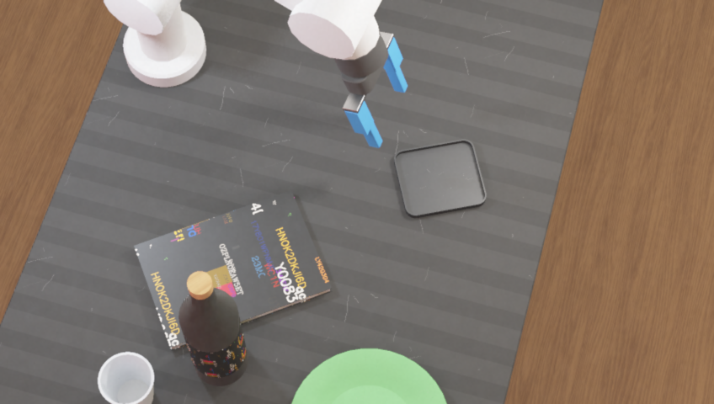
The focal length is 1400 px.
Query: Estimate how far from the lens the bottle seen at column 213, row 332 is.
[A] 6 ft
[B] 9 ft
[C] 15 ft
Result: [A] 6 ft
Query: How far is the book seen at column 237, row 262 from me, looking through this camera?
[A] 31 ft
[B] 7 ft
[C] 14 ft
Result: [B] 7 ft
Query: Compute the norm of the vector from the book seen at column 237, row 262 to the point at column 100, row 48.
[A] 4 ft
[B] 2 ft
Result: [A] 4 ft
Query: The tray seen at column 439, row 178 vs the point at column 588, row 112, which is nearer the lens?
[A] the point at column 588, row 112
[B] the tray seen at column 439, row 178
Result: [B] the tray seen at column 439, row 178
